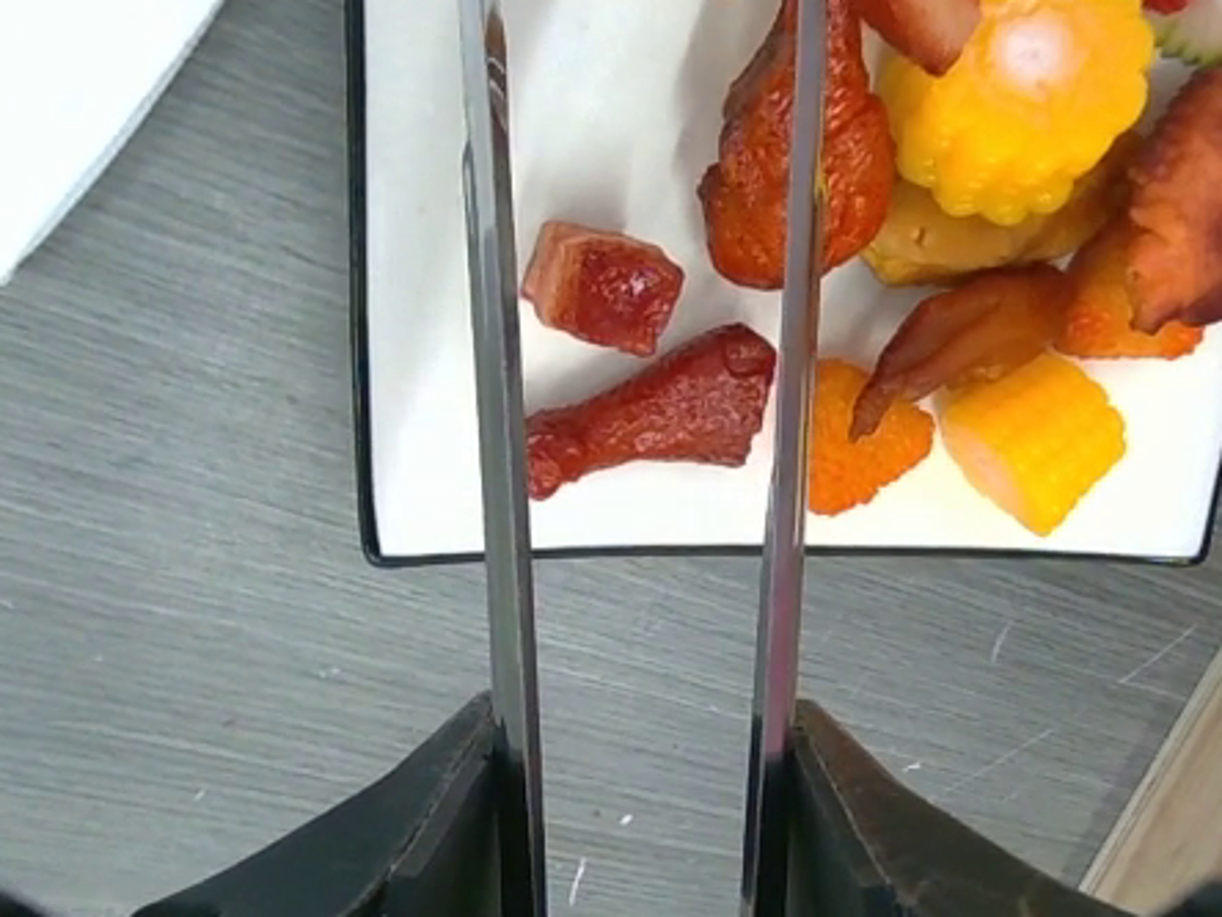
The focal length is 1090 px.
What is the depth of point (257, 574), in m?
0.253
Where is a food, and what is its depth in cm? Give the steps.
Location: (606, 287)
Endpoints: (584, 340), (618, 236)
Size in the image = √((618 − 584)² + (340 − 236)²) = 109 px
Actual size ≈ 2.0 cm
Depth = focal length × actual size / size in the image = 1090 × 2.0 / 109 = 20.0 cm
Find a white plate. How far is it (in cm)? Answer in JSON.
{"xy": [626, 50], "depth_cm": 21.1}
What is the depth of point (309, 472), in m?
0.245
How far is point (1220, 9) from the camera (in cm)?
21.7
